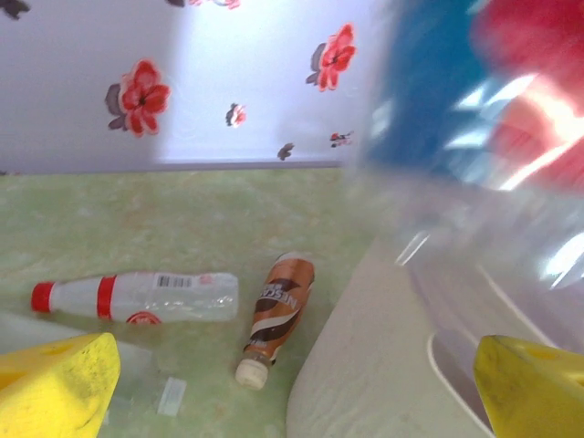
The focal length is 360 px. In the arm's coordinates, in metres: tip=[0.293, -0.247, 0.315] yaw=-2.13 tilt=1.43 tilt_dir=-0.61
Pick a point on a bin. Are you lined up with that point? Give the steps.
Bin: pixel (365, 365)
Going straight down, the gripper lands: below the image
Error right in the image ≈ 0.084 m
Error up in the image ≈ 0.066 m
Image right, in the arm's axes = (cos(yaw), sin(yaw)) = (cos(-2.13), sin(-2.13)) = (-0.531, -0.848)
Image up, in the arm's axes = (-sin(yaw), cos(yaw)) = (0.848, -0.531)
Move = error right * image right + error up * image up = 0.084 * (-0.531, -0.848) + 0.066 * (0.848, -0.531) = (0.011, -0.106) m
New position = tip + move = (0.293, -0.247) + (0.011, -0.106) = (0.304, -0.353) m
Distance to move = sqrt(0.011^2 + (-0.106)^2) = 0.107 m
Lined up (within 0.02 m)? 0.107 >= 0.02, so no
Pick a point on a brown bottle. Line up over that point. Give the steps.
Brown bottle: pixel (278, 311)
Going straight down, the gripper lands: below the image
Error right in the image ≈ 0.062 m
Error up in the image ≈ 0.197 m
Image right, in the arm's axes = (cos(yaw), sin(yaw)) = (cos(-2.13), sin(-2.13)) = (-0.531, -0.848)
Image up, in the arm's axes = (-sin(yaw), cos(yaw)) = (0.848, -0.531)
Move = error right * image right + error up * image up = 0.062 * (-0.531, -0.848) + 0.197 * (0.848, -0.531) = (0.134, -0.157) m
New position = tip + move = (0.293, -0.247) + (0.134, -0.157) = (0.427, -0.404) m
Distance to move = sqrt(0.134^2 + (-0.157)^2) = 0.206 m
Lined up before the move (within 0.02 m)? 0.206 >= 0.02, so no
